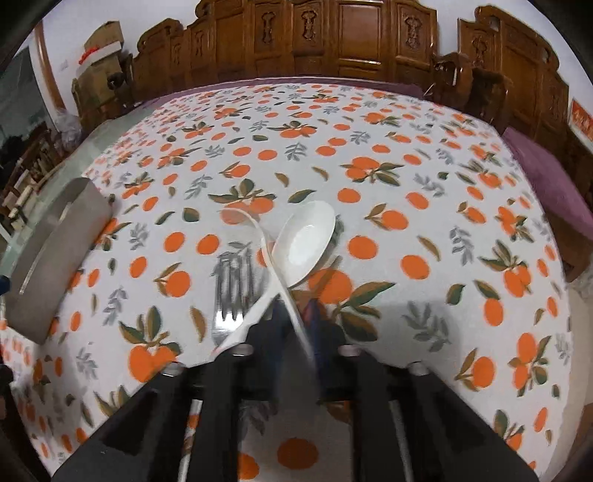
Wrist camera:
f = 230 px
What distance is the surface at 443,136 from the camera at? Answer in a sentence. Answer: That's 24.1 cm.
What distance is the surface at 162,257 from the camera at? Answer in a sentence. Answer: That's 16.3 cm.
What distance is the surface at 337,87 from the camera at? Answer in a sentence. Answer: That's 37.3 cm.
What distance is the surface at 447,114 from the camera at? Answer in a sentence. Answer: That's 30.0 cm.
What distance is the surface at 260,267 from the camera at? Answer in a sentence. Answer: That's 15.0 cm.
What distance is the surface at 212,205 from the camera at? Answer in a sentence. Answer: That's 19.0 cm.
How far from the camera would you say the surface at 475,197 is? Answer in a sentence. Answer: It's about 17.1 cm away.
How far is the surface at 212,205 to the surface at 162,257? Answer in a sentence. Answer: My estimate is 6.3 cm.
